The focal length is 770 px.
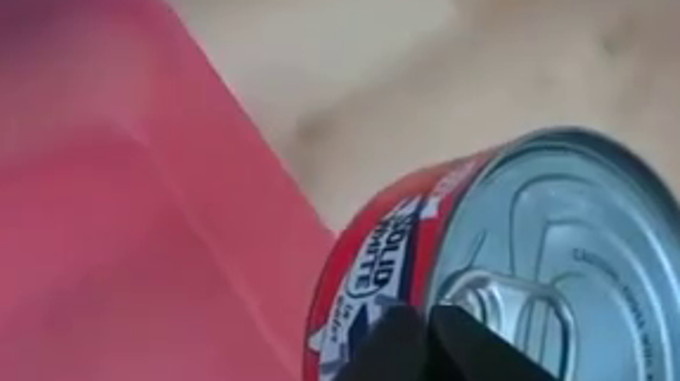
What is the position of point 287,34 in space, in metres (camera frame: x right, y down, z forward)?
(-0.022, -0.066, 0.327)

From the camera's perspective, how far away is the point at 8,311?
0.242 m

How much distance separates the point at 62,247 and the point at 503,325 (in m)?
0.184

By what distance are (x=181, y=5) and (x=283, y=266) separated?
0.127m

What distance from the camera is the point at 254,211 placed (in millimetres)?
278

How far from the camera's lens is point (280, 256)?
10.65 inches

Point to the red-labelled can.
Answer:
(370, 282)

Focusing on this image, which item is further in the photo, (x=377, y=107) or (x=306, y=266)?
(x=377, y=107)

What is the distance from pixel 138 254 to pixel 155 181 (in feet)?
0.098

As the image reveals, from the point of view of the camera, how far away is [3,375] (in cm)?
23.1

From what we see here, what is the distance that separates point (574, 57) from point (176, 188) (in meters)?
0.196

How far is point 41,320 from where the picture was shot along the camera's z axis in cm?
24.2

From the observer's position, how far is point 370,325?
11.0 cm

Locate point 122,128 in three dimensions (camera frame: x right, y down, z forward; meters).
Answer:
(-0.080, -0.023, 0.286)

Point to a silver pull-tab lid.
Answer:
(560, 332)

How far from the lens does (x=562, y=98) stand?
34.0cm

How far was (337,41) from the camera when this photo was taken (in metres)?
0.331
